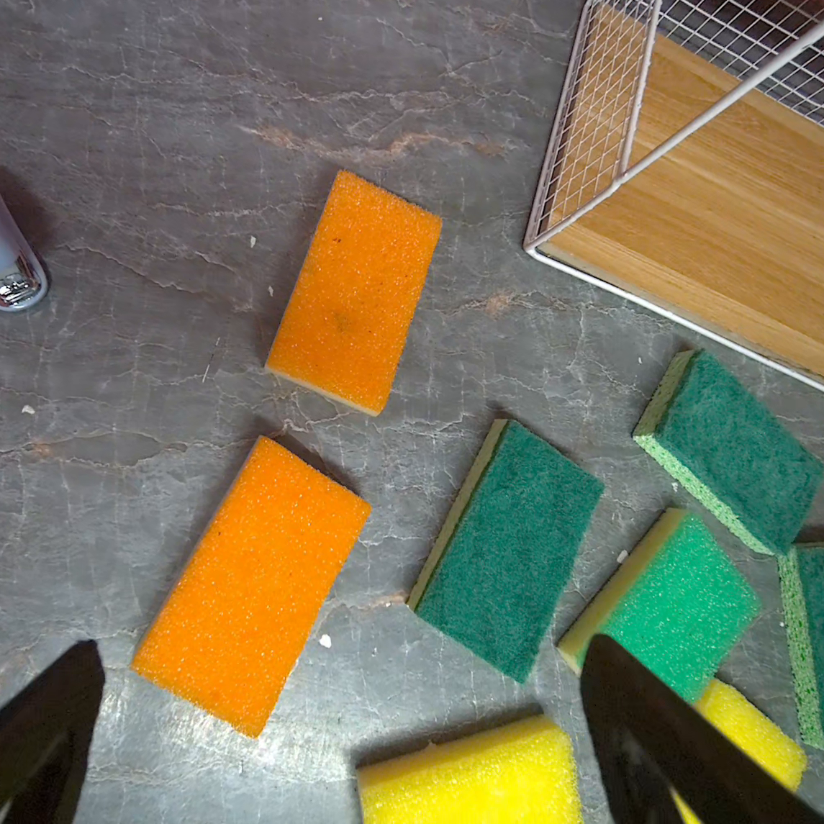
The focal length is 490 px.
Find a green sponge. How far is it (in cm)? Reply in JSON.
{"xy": [498, 570], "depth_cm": 26.5}
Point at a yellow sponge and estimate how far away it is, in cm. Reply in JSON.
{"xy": [502, 774], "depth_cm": 25.0}
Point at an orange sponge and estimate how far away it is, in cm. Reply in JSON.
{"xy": [234, 624], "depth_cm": 23.2}
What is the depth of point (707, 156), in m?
0.347
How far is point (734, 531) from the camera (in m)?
0.321
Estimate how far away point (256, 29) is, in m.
0.302
